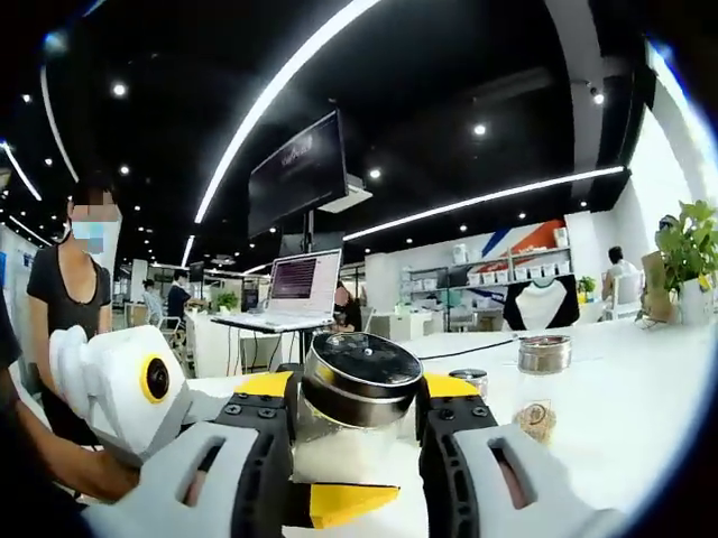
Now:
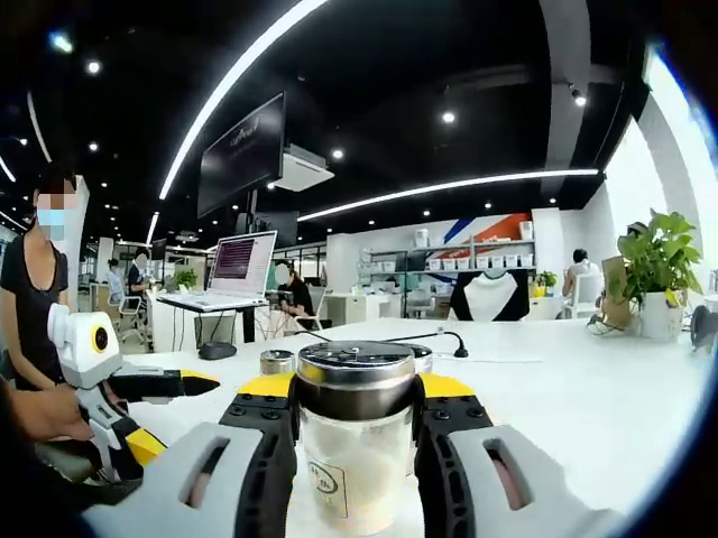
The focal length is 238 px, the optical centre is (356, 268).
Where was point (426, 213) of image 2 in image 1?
[463, 228]
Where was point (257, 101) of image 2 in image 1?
[290, 124]
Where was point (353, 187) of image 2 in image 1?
[391, 206]
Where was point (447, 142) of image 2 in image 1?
[477, 154]
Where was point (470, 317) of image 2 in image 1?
[524, 327]
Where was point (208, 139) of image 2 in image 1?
[246, 163]
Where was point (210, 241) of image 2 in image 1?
[247, 264]
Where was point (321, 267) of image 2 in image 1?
[360, 287]
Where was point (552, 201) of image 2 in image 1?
[583, 204]
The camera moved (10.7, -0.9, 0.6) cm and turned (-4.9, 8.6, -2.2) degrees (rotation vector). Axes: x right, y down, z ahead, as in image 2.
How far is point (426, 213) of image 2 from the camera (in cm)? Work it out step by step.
In image 1: (463, 228)
Lens distortion: too large to triangulate
Estimated depth ≈ 547.7 cm
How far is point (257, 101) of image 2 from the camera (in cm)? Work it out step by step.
In image 1: (290, 124)
Lens distortion: too large to triangulate
Estimated depth ≈ 217.6 cm
